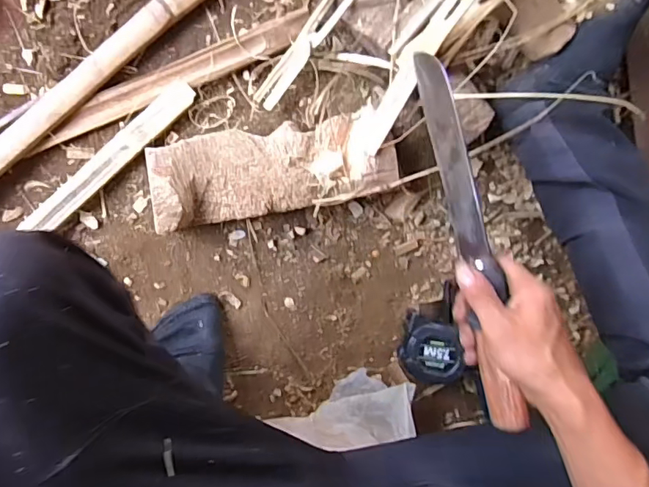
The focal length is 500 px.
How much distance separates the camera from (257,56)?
58.4cm

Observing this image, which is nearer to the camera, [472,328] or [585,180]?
[472,328]

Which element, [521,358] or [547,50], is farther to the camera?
[547,50]

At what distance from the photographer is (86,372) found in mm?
288

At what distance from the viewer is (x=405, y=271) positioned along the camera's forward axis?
679mm

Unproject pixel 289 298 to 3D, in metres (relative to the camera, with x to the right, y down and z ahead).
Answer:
(-0.049, 0.069, 0.652)

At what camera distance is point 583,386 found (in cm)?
40.6

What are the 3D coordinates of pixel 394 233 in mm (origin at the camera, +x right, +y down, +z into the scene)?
(87, -15, 667)

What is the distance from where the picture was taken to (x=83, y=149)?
570mm

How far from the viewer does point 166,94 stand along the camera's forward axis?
56.3 cm

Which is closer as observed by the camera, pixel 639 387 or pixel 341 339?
pixel 639 387

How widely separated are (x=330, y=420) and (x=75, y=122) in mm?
481

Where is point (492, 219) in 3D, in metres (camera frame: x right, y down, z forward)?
(0.216, -0.034, 0.693)

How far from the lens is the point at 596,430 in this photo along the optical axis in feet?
1.29

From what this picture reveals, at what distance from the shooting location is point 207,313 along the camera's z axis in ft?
2.04

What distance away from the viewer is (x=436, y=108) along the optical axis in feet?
1.58

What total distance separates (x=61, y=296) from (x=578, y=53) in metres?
0.60

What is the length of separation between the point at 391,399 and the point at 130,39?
1.750ft

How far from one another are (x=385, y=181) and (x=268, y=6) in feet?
0.84

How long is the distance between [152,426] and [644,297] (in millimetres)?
479

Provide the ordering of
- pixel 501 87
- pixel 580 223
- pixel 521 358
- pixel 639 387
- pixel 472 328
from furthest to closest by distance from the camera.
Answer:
1. pixel 501 87
2. pixel 580 223
3. pixel 639 387
4. pixel 472 328
5. pixel 521 358

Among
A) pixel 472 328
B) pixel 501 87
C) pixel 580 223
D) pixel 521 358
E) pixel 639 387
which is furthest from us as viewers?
pixel 501 87

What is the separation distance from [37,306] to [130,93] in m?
0.38
